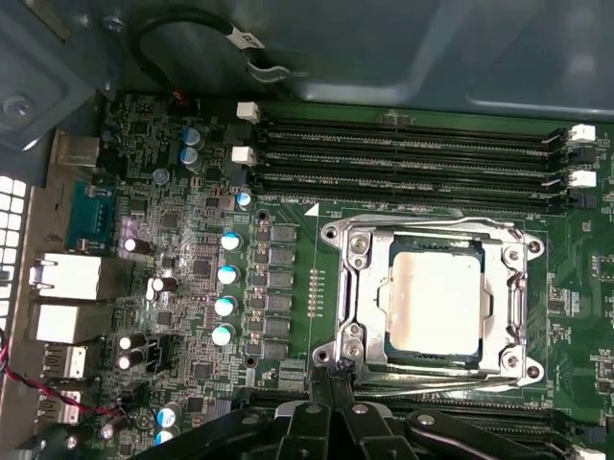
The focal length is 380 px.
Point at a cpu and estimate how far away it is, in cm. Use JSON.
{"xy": [434, 302], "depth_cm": 16.6}
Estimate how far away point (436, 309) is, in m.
0.17
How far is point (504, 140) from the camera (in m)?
0.18
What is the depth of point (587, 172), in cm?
16.2
